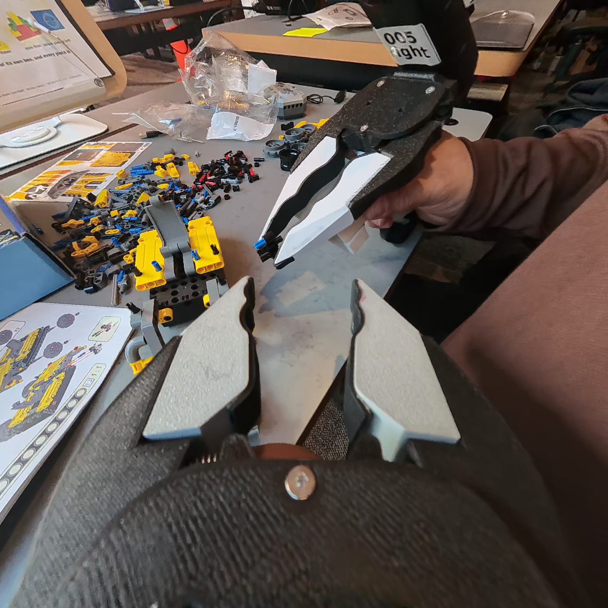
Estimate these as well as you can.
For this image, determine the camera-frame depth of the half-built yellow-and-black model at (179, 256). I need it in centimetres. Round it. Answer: From the viewpoint of this photo, the half-built yellow-and-black model at (179, 256) is 23 centimetres away.
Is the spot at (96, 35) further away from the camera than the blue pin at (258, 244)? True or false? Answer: True.
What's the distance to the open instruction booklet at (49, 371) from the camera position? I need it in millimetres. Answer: The estimated depth of the open instruction booklet at (49, 371) from the camera is 195 millimetres.
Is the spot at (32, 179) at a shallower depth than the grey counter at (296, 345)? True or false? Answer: False.
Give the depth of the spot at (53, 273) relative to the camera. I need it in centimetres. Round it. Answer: The spot at (53, 273) lies at roughly 24 centimetres from the camera.
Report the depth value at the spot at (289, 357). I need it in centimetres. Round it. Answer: From where the picture was taken, the spot at (289, 357) is about 20 centimetres away.
